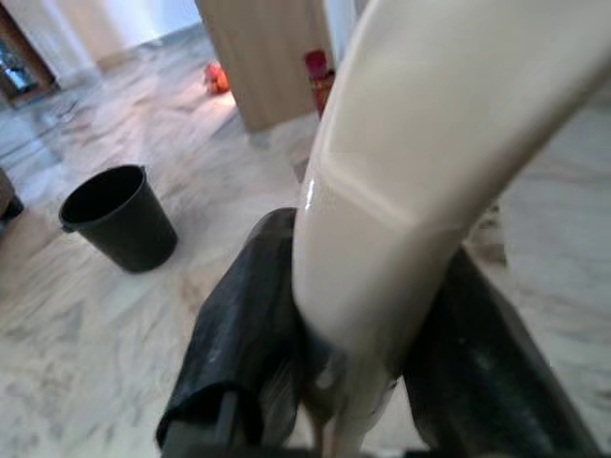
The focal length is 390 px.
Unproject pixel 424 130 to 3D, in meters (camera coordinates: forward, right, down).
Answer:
(0.070, 0.022, -0.017)

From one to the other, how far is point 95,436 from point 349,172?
1.081 m

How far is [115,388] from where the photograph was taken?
977mm

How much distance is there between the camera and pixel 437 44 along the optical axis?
0.065m

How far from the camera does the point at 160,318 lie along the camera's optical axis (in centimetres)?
110.0

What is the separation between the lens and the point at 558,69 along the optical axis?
59 mm

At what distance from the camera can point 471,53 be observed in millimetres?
63

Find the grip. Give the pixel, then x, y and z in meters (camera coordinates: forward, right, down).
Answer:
[420,162], at (0.072, 0.021, -0.012)

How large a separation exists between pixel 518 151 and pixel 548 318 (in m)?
0.942

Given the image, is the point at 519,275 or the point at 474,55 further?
the point at 519,275

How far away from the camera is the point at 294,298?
0.066 metres

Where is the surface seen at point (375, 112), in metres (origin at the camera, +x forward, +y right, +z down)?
(0.074, 0.014, -0.022)

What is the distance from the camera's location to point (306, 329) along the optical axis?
0.213 ft

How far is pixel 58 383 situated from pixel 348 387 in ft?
4.073

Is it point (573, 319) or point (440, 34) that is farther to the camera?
point (573, 319)

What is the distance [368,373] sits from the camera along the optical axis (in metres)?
0.068

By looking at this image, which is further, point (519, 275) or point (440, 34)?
point (519, 275)

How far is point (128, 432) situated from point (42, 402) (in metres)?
0.307
